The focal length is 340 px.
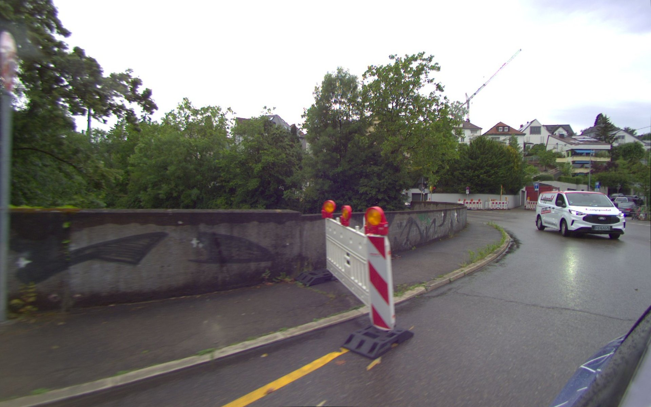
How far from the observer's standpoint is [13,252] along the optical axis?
3.99 metres

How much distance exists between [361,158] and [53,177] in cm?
2331

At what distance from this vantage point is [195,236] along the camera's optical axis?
4.89 meters

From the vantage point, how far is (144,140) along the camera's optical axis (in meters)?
41.5

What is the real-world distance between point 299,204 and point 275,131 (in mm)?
8143

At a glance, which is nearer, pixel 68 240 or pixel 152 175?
pixel 68 240

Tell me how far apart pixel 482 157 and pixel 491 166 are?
1504 mm

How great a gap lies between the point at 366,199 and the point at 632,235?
746 inches

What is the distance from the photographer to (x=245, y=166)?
37.6 meters

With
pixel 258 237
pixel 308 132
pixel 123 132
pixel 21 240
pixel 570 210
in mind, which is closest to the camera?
pixel 21 240

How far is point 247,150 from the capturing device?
37.4 metres

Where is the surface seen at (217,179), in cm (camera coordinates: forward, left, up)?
(4219, 1299, 237)

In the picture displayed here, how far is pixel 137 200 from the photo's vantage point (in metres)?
46.3

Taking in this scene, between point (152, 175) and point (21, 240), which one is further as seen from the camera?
point (152, 175)

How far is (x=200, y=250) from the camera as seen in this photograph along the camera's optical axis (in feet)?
16.1

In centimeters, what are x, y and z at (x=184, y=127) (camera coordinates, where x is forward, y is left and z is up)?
(4474, 1809, 922)

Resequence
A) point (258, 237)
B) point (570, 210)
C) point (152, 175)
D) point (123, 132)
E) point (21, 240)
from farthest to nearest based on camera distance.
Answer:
point (123, 132) → point (152, 175) → point (570, 210) → point (258, 237) → point (21, 240)

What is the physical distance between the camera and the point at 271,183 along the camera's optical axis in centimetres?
3639

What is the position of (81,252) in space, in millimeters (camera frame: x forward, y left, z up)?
(4259, 3032, -639)

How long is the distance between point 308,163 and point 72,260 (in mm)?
27283

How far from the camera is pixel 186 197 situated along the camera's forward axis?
41988mm

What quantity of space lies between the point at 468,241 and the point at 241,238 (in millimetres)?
8097

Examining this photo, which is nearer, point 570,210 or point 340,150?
point 570,210
